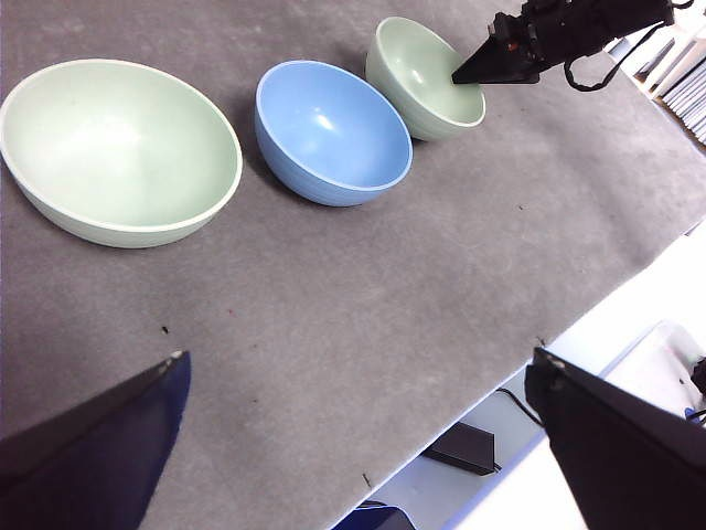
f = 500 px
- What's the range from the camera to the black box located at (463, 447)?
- 127.4 centimeters
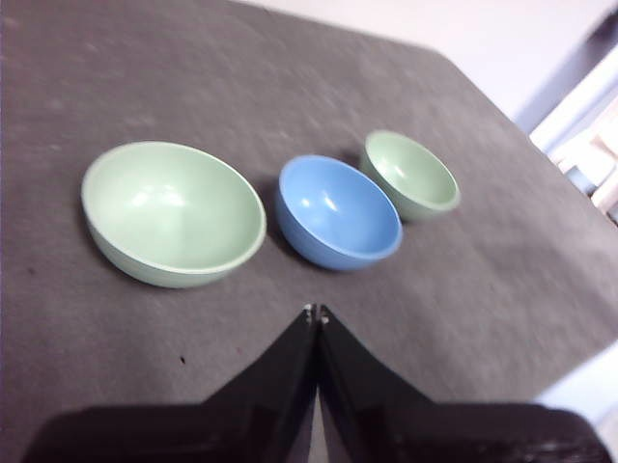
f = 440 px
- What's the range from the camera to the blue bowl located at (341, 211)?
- 50.1 centimeters
